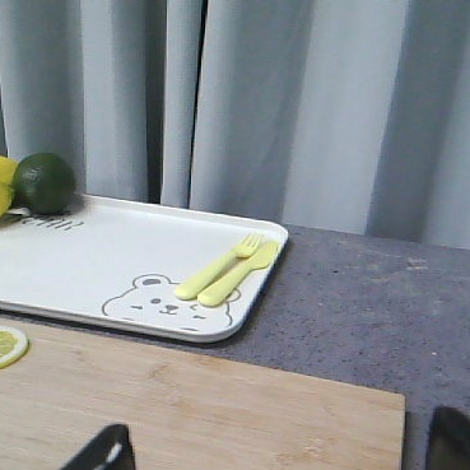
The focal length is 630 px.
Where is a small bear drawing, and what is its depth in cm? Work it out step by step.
Pixel: (152, 305)
Edges: (123, 293), (229, 315)
Size in pixels = sqrt((229 - 123)^2 + (315 - 293)^2) = 108 px
Actual size: about 10.2 cm
Depth = focal length * actual size / size in pixels = 630 * 10.2 / 108 = 59.5 cm
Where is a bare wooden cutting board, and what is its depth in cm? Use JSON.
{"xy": [268, 465], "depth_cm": 36.7}
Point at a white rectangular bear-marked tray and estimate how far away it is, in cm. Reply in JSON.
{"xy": [103, 264], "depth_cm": 62.3}
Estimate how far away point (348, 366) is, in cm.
49.7
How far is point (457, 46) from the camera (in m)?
0.679
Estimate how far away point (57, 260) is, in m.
0.620
